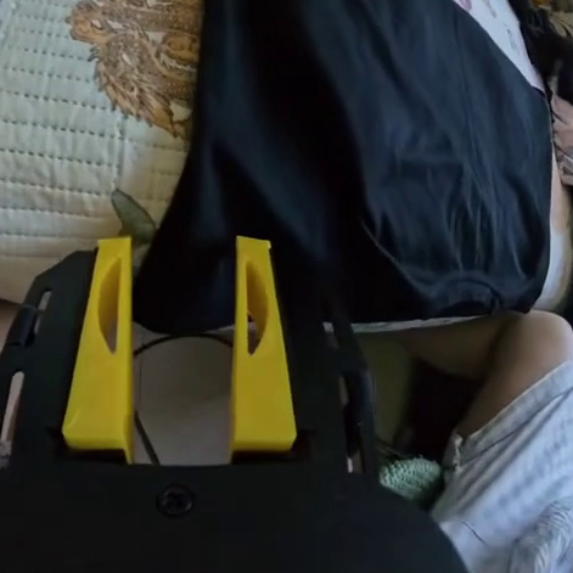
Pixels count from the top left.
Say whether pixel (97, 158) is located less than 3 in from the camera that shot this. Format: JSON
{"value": false}
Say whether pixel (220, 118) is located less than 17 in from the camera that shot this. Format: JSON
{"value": true}
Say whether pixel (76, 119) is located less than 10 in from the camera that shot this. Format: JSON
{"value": true}
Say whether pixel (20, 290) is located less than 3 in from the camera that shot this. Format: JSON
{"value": false}
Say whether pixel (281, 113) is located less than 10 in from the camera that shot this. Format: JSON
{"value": true}
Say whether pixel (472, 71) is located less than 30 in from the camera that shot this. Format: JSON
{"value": true}
